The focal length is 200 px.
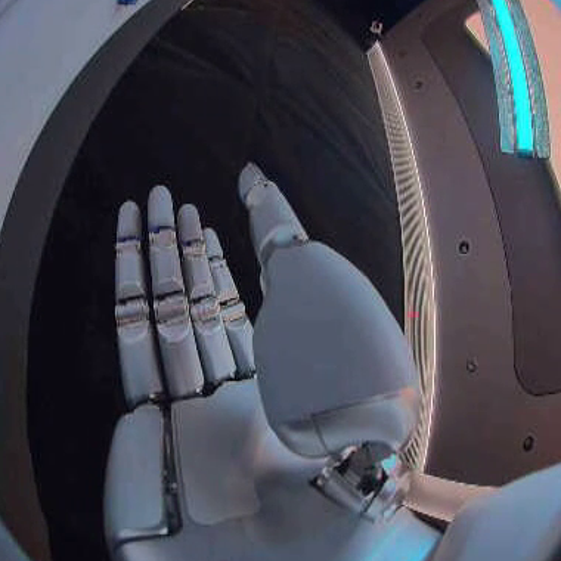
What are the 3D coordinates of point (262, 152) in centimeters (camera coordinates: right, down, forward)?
(-6.6, -37.5, 66.7)

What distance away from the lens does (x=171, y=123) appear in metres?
0.482

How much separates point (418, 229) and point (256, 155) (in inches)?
47.59

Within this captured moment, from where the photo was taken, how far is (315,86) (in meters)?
0.953

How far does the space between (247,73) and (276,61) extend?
0.274 meters

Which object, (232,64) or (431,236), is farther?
(431,236)

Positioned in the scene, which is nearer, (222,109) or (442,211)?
(222,109)

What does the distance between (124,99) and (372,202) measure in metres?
1.246

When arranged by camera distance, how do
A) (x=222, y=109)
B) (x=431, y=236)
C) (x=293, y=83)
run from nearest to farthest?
1. (x=222, y=109)
2. (x=293, y=83)
3. (x=431, y=236)

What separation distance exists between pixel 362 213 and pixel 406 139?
1.014 metres

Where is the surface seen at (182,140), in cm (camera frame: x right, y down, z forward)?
(-29.9, -33.7, 49.9)

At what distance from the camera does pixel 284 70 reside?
822 mm

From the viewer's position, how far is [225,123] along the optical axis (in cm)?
59.1

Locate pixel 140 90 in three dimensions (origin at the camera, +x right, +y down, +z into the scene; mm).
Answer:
(-450, -484, 424)

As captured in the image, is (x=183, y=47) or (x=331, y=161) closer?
(x=183, y=47)

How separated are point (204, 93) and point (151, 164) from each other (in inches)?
12.36

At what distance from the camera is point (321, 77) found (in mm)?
1015

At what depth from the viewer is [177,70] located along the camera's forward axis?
0.499 metres

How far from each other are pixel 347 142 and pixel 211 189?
89.8 cm

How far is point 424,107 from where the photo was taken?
4.089 ft

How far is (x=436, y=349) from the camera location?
1.031m

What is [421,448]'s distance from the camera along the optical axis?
898 millimetres

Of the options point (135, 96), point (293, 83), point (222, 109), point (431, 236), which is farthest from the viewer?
point (431, 236)
